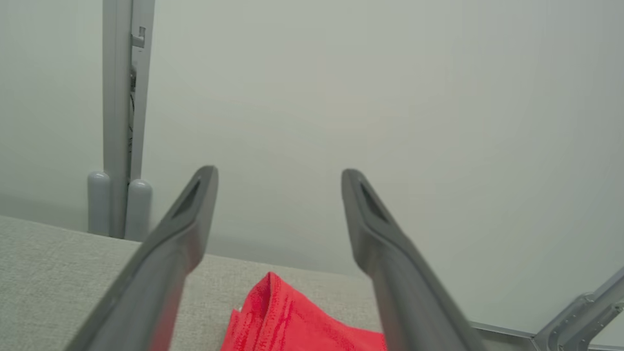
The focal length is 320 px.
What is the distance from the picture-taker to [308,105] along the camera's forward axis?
1.584 ft

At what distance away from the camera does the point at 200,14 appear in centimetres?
39.9

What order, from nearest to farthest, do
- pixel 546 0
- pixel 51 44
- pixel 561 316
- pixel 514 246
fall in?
pixel 51 44
pixel 546 0
pixel 514 246
pixel 561 316

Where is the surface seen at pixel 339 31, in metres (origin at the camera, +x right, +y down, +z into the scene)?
(0.038, -0.199, 0.428)

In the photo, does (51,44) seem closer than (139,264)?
No

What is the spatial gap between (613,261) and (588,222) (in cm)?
16.6

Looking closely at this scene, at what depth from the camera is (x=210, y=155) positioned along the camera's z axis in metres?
0.516

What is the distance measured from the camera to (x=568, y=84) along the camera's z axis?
0.496 metres

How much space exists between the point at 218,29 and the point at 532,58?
0.454m

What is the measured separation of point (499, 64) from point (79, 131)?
656 millimetres

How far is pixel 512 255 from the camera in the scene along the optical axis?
2.229ft

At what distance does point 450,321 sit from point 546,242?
0.752 meters

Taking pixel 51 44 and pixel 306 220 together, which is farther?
pixel 306 220

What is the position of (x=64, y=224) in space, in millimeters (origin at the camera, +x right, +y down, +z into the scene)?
(-474, 96, 556)

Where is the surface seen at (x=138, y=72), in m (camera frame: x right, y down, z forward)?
(-0.256, -0.152, 0.433)

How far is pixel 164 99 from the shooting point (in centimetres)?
45.7

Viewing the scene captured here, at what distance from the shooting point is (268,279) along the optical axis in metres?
0.260

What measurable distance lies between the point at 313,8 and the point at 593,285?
87.1 centimetres

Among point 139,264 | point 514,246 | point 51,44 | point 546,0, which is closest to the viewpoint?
point 139,264

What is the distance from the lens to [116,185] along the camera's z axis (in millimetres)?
525

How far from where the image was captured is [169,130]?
484 mm

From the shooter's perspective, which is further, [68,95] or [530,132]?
[530,132]

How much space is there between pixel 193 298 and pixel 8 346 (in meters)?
0.126
